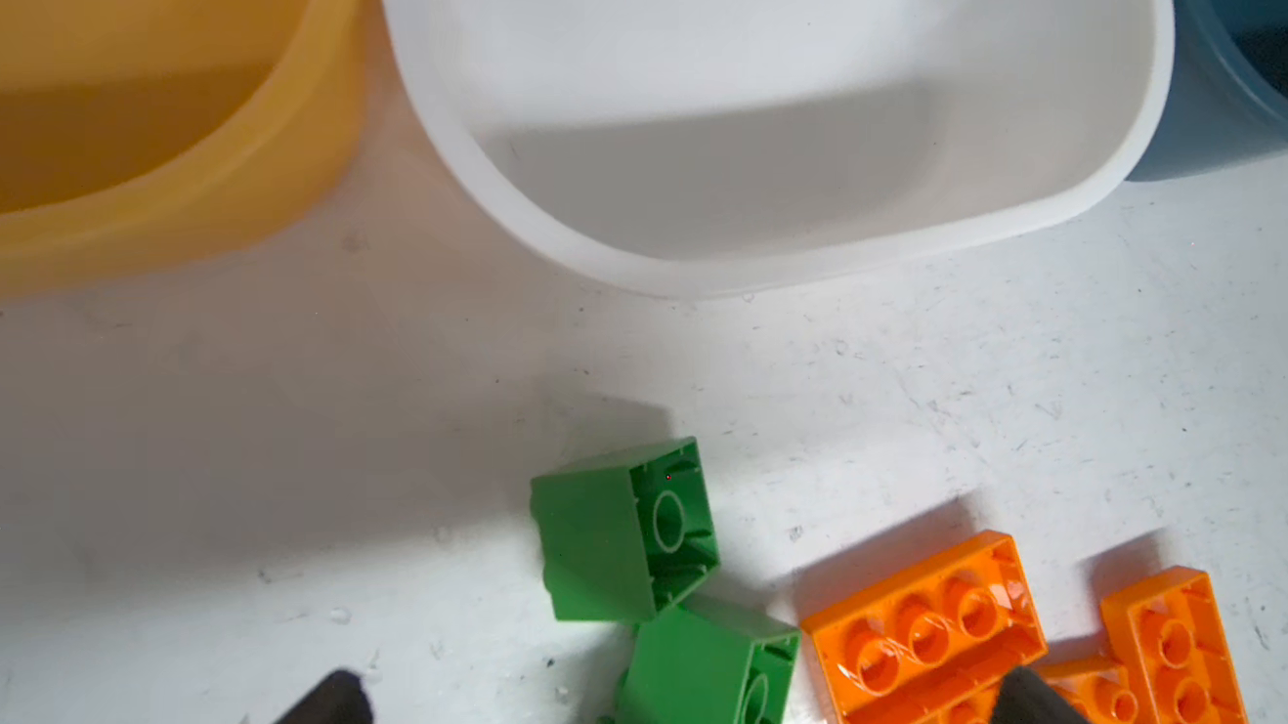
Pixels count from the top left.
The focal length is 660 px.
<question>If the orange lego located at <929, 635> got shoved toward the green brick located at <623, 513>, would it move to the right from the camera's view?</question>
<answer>no</answer>
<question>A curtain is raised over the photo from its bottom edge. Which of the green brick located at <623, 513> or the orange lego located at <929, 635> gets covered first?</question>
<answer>the orange lego</answer>
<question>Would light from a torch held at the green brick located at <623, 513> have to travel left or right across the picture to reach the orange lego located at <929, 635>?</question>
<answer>right</answer>
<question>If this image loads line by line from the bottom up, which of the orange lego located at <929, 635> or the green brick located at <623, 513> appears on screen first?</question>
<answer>the orange lego</answer>
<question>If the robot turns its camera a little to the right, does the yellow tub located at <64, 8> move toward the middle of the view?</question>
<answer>no</answer>
